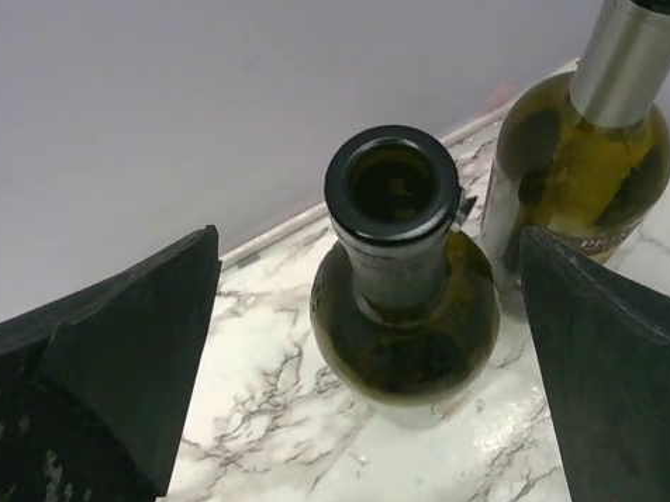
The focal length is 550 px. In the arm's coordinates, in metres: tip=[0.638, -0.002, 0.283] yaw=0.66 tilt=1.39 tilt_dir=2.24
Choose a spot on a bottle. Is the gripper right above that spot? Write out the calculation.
Bottle: at (404, 311)
Spot straight below the gripper: (367, 243)
Offset right in the image ≈ 0.008 m
Offset up in the image ≈ -0.010 m
Image right, in the arm's axes = (cos(yaw), sin(yaw)) = (cos(0.66), sin(0.66)) = (0.790, 0.613)
Image up, in the arm's axes = (-sin(yaw), cos(yaw)) = (-0.613, 0.790)
Move = offset right × image right + offset up × image up = 0.008 × (0.790, 0.613) + (-0.010) × (-0.613, 0.790) = (0.012, -0.003) m
Target = tip + move = (0.638, -0.002) + (0.012, -0.003) = (0.650, -0.005) m
Length of the move = √(0.012² + (-0.003)²) = 0.012 m
Lined up (within 0.02 m)? 0.012 < 0.02, so yes
